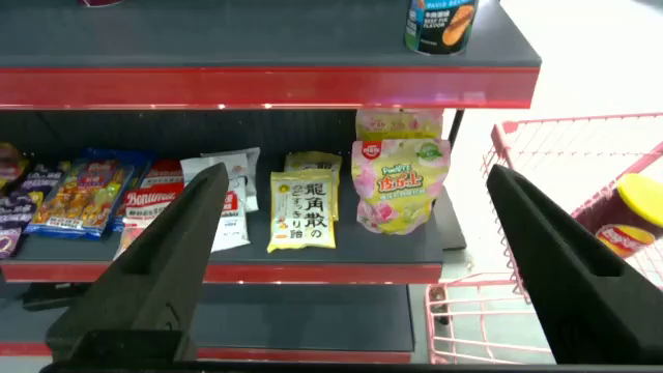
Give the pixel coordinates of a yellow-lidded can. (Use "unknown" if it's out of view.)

(633, 211)

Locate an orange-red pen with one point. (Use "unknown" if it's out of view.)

unknown

